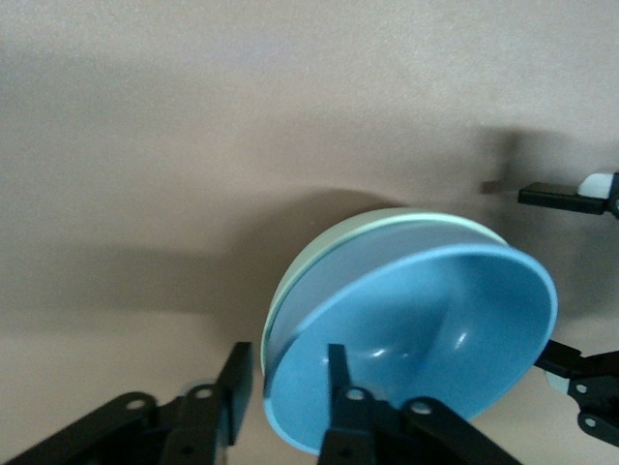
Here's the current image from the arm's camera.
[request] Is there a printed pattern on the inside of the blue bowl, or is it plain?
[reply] The inside is plain and smooth, with just a few shiny highlights.
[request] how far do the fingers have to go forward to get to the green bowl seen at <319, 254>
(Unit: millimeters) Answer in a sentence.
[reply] The green bowl seen at <319, 254> is 6 mm ahead.
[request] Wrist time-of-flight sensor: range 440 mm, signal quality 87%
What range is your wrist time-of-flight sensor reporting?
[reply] 440 mm
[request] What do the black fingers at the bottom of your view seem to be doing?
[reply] They are around the near edge of the blue bowl, with one finger in front of its inside and the other beside its outer side, though a firm grip can't be confirmed.
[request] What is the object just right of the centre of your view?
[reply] It is a stack of nested bowls, with a blue one at the front.
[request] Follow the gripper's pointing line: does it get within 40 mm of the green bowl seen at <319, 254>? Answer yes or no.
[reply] no
